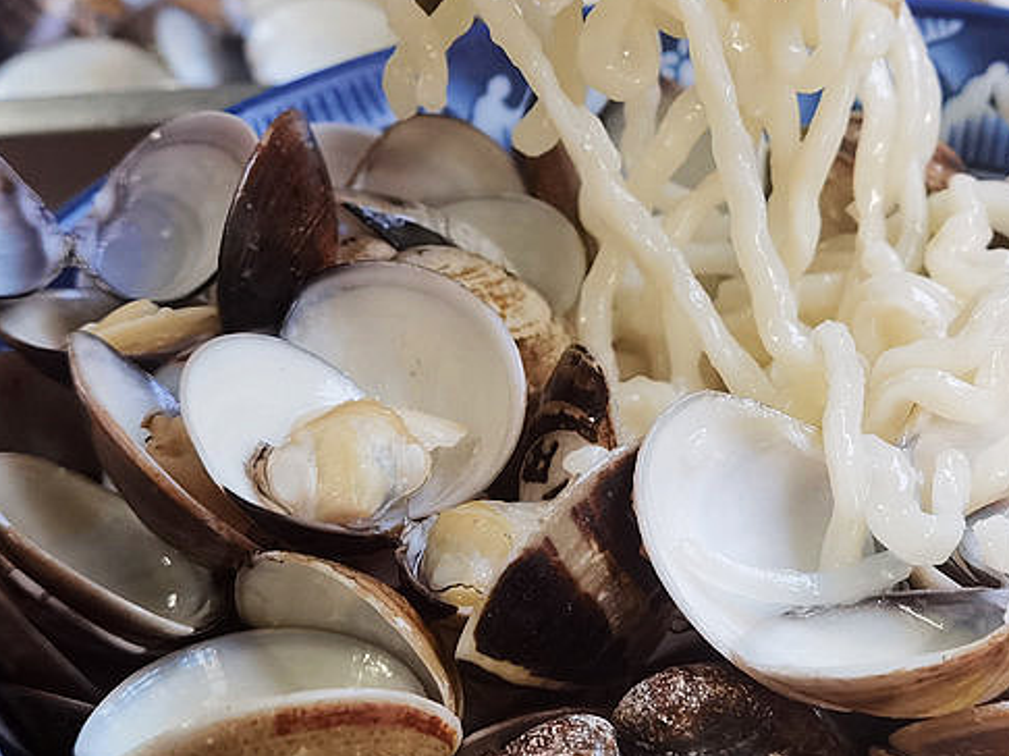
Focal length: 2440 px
(1) Which is further off, pixel 553,264 or pixel 750,736? Answer in a sentence.
Solution: Looking at pixel 553,264 and pixel 750,736, the one further back is pixel 553,264.
(2) From this vantage point, how far off is pixel 733,356? Answer in a sentence.
Solution: Along the camera's viewing axis, pixel 733,356 is 34.1 centimetres out.
(3) how far apart the clam at 781,580 and pixel 750,736
Answer in a sentence.
Solution: The vector from the clam at 781,580 to pixel 750,736 has a length of 2.7 centimetres.
(4) Give me the range from the camera to the clam at 781,580. Answer in a sentence.
Solution: The photo places the clam at 781,580 at a depth of 29.9 centimetres.
